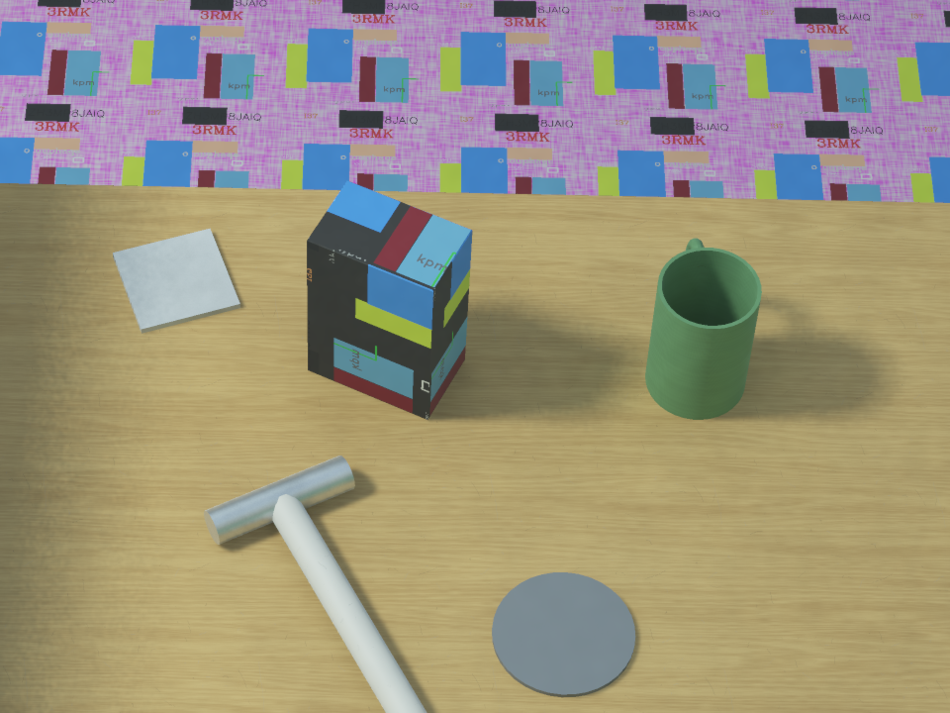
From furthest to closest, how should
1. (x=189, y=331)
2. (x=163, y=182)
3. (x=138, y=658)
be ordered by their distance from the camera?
(x=163, y=182)
(x=189, y=331)
(x=138, y=658)

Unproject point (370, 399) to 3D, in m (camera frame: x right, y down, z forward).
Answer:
(-0.079, 0.033, 2.339)

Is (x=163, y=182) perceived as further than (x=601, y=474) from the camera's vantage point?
Yes

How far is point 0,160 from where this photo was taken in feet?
11.383

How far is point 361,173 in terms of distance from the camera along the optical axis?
3.478 meters

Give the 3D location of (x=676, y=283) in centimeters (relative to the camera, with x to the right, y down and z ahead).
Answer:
(15.1, -5.4, 231.5)

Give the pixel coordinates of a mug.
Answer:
(695, 353)

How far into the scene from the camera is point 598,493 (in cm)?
229.5

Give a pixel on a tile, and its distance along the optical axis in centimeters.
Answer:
(176, 280), 239.4 centimeters

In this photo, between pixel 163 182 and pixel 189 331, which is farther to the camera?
pixel 163 182

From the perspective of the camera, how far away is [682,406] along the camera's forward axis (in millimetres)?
2329

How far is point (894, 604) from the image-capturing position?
2245mm

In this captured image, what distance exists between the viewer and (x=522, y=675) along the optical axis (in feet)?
7.193

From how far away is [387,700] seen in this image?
2.156 metres

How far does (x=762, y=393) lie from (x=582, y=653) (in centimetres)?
27.7

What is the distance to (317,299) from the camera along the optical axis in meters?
2.277

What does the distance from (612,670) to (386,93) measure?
146.7 centimetres

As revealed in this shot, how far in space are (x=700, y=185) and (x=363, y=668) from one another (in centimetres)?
141.4

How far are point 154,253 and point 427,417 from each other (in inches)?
10.34
